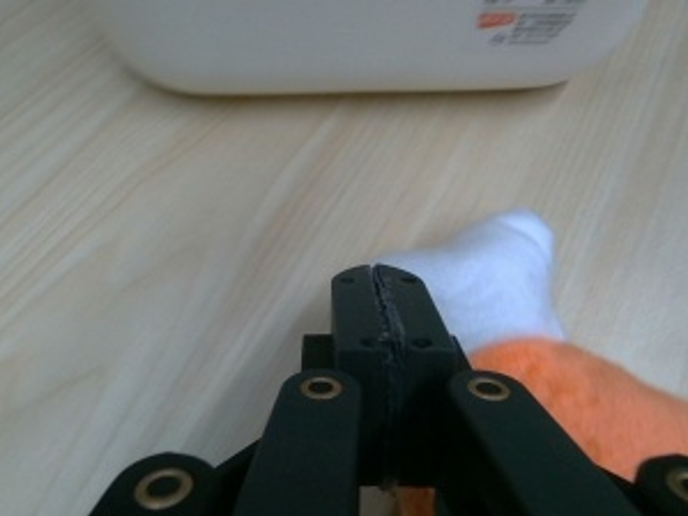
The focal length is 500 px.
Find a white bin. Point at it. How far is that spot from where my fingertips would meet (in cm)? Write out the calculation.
Where the fingertips would meet: pixel (371, 309), depth ≈ 11.4 cm
White bin: pixel (357, 44), depth ≈ 14.0 cm
Forward = object depth - fingertip depth = 14.0 - 11.4 = 2.6 cm
Right of the fingertips ≈ -0.2 cm
Down from the fingertips ≈ -7.3 cm
Straight-line distance = sqrt(forward^2 + right^2 + down^2) = sqrt(2.6^2 + (-0.2)^2 + (-7.3)^2) = 7.8 cm
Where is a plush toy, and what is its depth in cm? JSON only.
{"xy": [578, 390], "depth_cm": 9.3}
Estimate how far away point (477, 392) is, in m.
0.071
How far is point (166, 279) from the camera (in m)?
0.138
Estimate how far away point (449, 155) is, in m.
0.158
